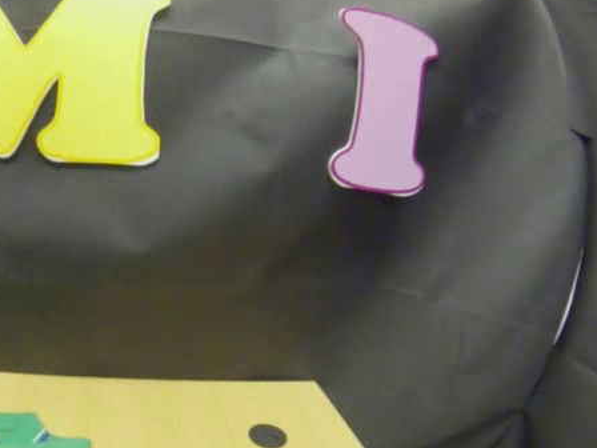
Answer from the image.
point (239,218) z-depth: 54.9cm
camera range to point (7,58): 41.3cm
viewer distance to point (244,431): 51.7cm
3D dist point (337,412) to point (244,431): 17.8cm
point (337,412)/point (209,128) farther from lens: point (337,412)
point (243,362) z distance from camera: 64.0cm
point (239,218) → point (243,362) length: 27.0cm
